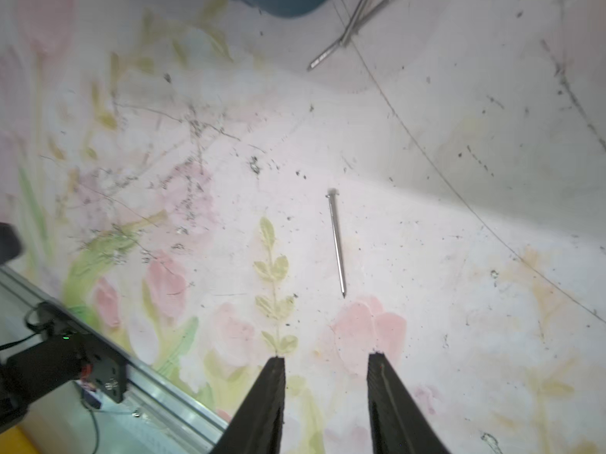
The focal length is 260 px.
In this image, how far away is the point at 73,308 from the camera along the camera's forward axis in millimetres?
410

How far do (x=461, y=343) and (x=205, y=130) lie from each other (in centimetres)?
24.6

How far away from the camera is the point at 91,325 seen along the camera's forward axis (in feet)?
1.30

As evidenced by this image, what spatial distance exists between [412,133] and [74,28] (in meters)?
0.35

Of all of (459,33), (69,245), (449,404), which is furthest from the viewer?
(69,245)

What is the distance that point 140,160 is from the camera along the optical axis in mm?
272

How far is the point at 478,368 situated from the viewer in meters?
0.16

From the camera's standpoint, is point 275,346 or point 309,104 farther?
point 275,346

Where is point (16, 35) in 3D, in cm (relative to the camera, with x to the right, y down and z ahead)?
(-33.1, -20.8, 32.5)

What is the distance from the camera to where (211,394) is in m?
0.30

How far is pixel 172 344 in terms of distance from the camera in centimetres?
31.6

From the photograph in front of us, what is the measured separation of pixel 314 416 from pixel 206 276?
0.517 ft

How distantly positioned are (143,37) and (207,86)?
3.19 inches

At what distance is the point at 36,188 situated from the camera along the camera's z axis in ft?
1.26

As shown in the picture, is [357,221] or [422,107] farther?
[357,221]

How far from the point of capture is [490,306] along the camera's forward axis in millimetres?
152

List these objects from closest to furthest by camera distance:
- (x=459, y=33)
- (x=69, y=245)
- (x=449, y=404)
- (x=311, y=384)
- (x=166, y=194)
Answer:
(x=459, y=33), (x=449, y=404), (x=311, y=384), (x=166, y=194), (x=69, y=245)

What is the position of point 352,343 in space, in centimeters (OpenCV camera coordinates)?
(4.0, 8.5, 20.4)

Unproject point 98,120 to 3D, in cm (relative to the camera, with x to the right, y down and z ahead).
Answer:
(-21.3, -10.5, 28.9)

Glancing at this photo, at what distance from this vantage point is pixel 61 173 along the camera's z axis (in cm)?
34.5

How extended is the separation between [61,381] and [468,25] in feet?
1.85

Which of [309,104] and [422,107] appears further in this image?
[309,104]

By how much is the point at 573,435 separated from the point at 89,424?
2.043 ft
